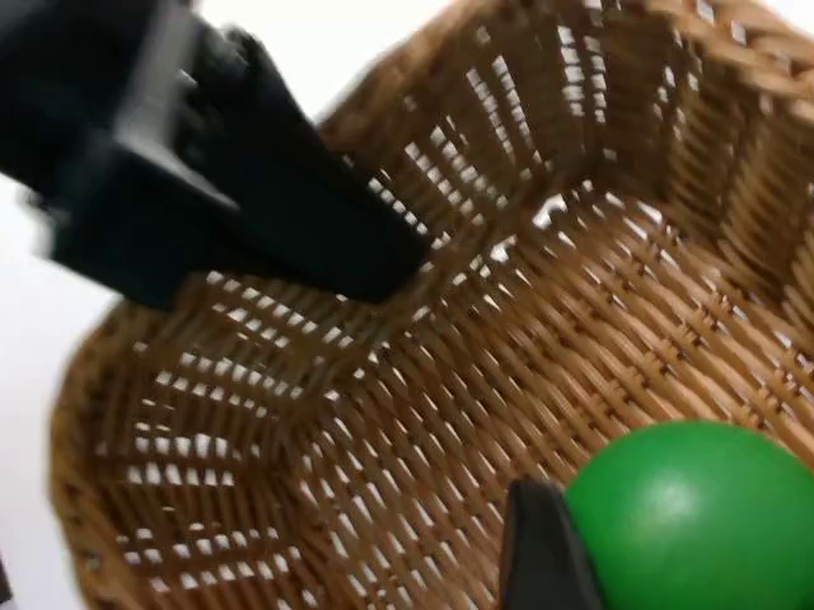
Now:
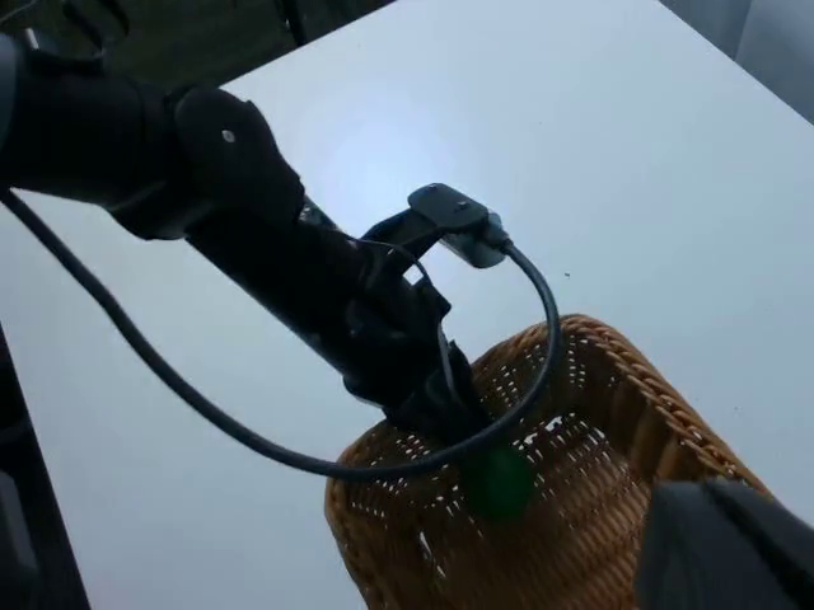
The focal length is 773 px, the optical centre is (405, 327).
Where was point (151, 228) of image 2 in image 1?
moved
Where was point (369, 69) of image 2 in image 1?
out of view
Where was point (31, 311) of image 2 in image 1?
out of view
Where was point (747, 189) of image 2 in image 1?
out of view
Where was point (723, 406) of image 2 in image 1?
out of view
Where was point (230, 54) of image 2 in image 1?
out of view
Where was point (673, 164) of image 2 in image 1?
out of view
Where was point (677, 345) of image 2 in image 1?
out of view
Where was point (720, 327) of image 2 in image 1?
out of view
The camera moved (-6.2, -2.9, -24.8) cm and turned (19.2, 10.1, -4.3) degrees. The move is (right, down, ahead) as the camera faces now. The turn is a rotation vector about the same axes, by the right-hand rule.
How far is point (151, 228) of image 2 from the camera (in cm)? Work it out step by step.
In image 1: it moved, so can't triangulate
Depth by eye ≈ 32.5 cm
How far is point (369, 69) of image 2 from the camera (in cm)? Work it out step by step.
In image 1: out of view, so can't triangulate
Depth by eye ≈ 79.3 cm
